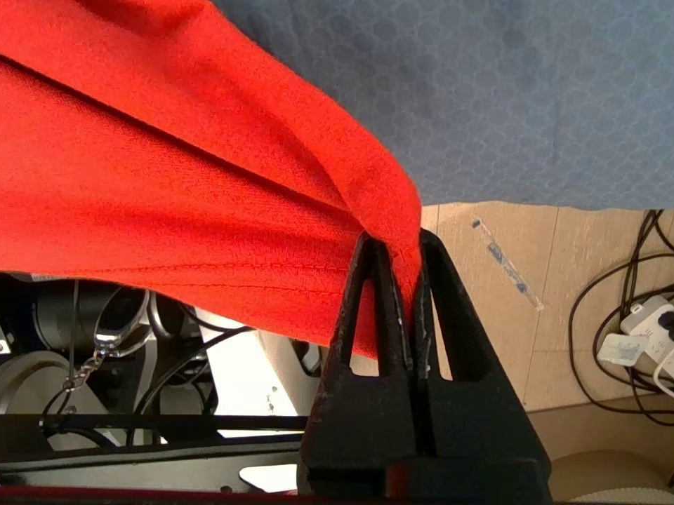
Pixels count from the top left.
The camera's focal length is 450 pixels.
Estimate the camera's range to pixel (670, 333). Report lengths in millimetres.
Approx. 669 mm

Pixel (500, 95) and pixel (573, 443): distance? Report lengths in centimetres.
Approx. 87.2 cm

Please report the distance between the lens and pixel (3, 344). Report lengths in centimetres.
Approx. 55.7 cm

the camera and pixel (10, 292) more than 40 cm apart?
Yes

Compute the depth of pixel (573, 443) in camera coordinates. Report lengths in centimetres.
Approx. 81.3 cm

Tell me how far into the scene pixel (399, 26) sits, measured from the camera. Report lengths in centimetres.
Approx. 13.4 cm

